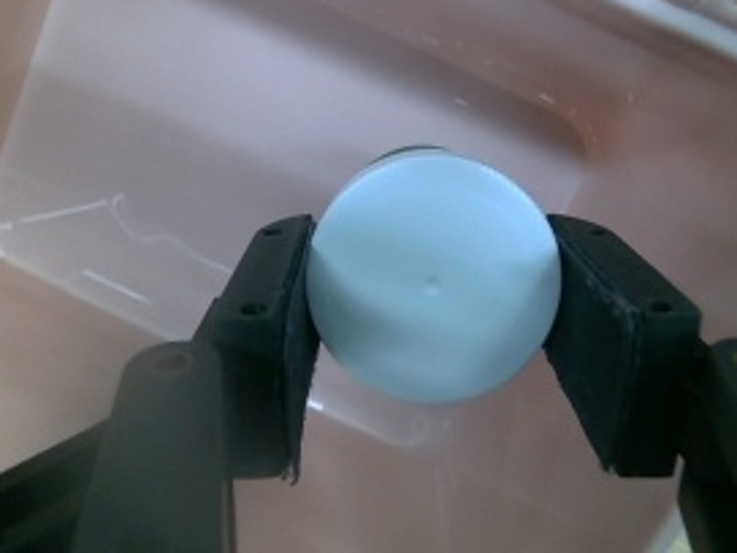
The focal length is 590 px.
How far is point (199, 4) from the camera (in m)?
0.211
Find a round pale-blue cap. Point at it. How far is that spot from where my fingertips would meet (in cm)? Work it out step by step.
Where the fingertips would meet: at (422, 261), depth ≈ 11.2 cm
Round pale-blue cap: at (432, 296), depth ≈ 9.0 cm
Ahead = object depth − fingertip depth = 9.0 − 11.2 = -2.2 cm
Right of the fingertips ≈ 0.0 cm
Down from the fingertips ≈ 0.4 cm
Total distance = √(ahead² + right² + down²) = √((-2.2)² + 0.0² + 0.4²) = 2.2 cm
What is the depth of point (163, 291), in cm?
23.3
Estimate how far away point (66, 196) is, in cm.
22.9
